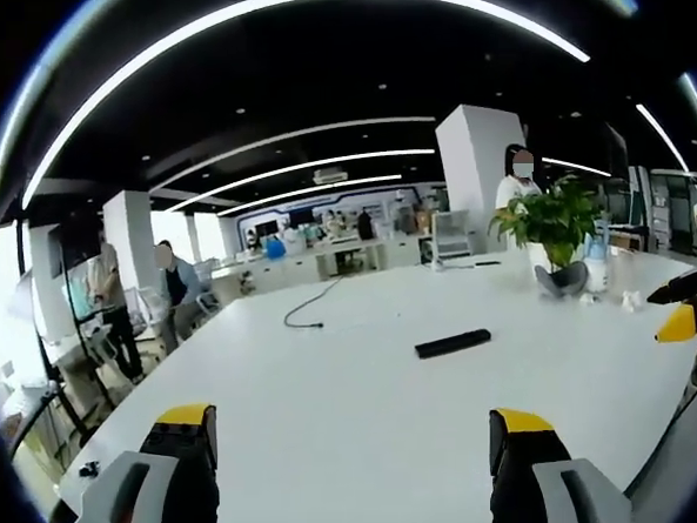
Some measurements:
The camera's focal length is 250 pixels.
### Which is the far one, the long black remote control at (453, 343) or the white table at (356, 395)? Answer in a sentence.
For the long black remote control at (453, 343) versus the white table at (356, 395), the deeper object is the long black remote control.

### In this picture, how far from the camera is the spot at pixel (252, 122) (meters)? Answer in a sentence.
The z-distance from the camera to the spot at pixel (252, 122) is 2.87 m.

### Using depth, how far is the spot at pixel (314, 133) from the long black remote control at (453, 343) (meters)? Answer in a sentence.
A straight line from the spot at pixel (314, 133) to the long black remote control at (453, 343) would be 4.14 m long.

